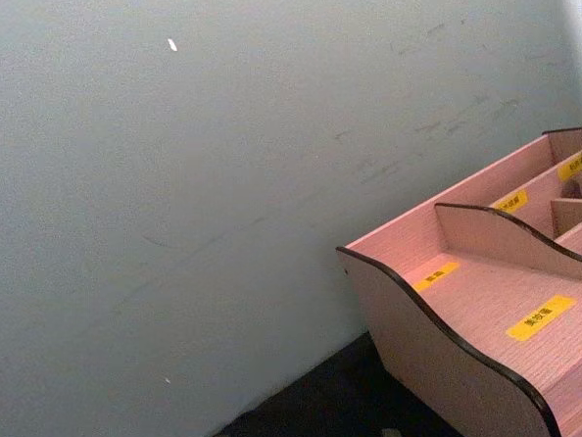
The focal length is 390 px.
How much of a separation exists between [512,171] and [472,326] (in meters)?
0.219

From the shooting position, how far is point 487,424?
0.985 ft

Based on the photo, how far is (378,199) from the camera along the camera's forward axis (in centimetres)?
49.7

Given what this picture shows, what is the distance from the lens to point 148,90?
387mm

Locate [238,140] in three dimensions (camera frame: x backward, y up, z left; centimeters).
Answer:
(-42.4, 8.6, 5.8)

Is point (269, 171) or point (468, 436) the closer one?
point (468, 436)

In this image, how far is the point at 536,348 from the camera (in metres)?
0.298

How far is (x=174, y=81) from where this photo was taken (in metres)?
0.393

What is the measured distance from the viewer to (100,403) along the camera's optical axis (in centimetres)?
42.1

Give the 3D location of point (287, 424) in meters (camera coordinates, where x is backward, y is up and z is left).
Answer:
(-0.445, -0.236, 0.004)

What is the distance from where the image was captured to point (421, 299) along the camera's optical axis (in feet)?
1.001

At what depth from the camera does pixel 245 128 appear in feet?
1.394

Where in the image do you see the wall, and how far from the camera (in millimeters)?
[276, 196], 449 millimeters

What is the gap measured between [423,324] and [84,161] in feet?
1.137

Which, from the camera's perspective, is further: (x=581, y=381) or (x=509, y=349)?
(x=509, y=349)

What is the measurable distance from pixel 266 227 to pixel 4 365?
0.295 meters

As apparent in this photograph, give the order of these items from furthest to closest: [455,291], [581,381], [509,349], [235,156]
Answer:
[235,156] > [455,291] > [509,349] > [581,381]

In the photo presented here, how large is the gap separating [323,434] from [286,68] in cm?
40.6
